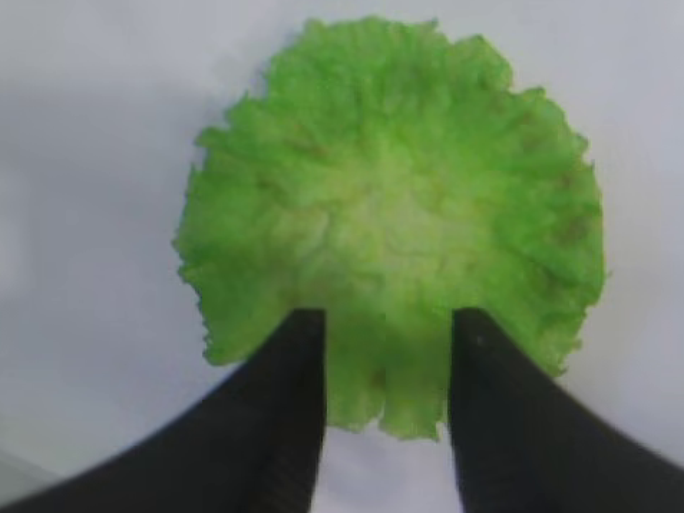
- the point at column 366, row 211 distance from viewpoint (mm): 197
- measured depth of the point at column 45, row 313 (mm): 252
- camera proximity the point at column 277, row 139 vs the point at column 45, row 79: point at column 277, row 139
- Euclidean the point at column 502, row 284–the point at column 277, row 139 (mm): 74
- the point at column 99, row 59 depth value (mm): 229
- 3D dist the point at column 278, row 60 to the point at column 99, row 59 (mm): 71
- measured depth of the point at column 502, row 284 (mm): 192
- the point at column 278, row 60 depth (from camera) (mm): 193
